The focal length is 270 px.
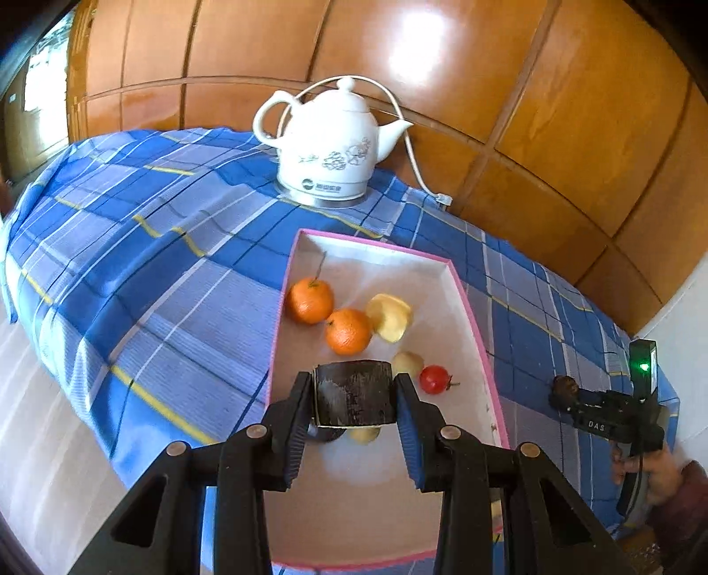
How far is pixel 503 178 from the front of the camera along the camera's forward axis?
1.449 feet

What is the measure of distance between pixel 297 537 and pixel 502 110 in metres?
0.65

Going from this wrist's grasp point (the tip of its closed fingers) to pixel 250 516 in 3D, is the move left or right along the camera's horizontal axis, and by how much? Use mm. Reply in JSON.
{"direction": "left", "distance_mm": 21}

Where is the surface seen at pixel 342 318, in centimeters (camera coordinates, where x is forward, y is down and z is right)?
(21.2, 0.8, -0.7)

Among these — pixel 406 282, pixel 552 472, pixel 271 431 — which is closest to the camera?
pixel 552 472

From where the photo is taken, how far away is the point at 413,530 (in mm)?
148

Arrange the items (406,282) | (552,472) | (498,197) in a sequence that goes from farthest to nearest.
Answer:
(498,197), (406,282), (552,472)

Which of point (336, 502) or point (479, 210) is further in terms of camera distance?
point (479, 210)

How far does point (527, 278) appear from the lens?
0.44 metres

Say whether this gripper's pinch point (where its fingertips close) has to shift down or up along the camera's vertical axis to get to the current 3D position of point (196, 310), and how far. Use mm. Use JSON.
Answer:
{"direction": "up", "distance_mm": 33}

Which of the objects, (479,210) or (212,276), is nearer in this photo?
(212,276)

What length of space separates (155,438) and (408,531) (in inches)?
7.77

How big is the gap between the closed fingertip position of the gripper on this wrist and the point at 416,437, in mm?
61

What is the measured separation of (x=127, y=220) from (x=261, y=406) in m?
0.30

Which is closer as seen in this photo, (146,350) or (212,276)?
(146,350)

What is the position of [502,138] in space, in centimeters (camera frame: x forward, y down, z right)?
(38.7, -32.7, 28.8)

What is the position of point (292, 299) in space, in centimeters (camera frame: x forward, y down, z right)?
(22.5, -0.8, -5.0)

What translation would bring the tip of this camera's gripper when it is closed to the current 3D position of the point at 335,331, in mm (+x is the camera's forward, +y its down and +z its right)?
(79, -17, -12)

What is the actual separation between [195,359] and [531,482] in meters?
0.22

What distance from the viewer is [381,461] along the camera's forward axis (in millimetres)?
181

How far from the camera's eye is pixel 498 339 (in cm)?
31.1

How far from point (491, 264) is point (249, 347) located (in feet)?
1.33

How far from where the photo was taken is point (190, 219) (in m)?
0.27

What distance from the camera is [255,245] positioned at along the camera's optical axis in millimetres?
296

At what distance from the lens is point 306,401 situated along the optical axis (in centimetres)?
9.6

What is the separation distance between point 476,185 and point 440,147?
0.355ft

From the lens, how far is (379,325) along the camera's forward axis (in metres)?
0.25
